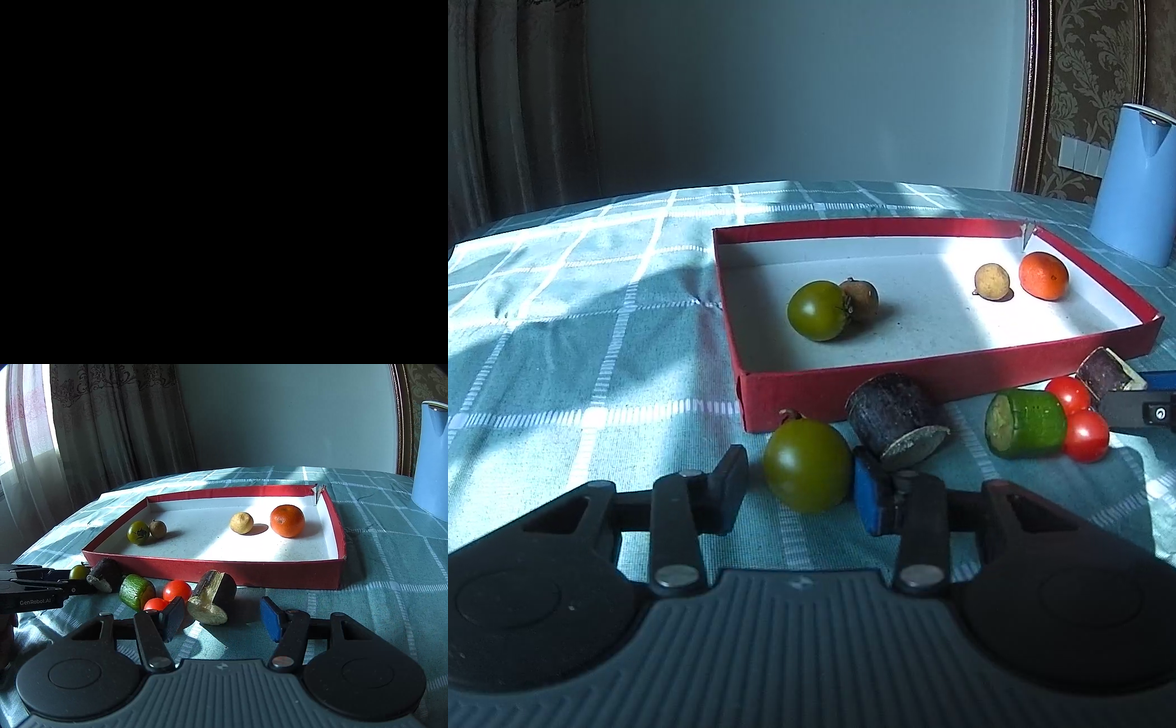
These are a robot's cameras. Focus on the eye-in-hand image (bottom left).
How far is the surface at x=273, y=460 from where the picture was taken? 105.2cm
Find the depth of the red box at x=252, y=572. 17.6cm
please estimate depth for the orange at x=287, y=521 23.5cm
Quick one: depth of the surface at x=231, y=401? 95.9cm
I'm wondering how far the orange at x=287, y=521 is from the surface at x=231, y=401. 108.5cm
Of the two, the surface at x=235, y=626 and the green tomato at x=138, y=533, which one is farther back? the green tomato at x=138, y=533
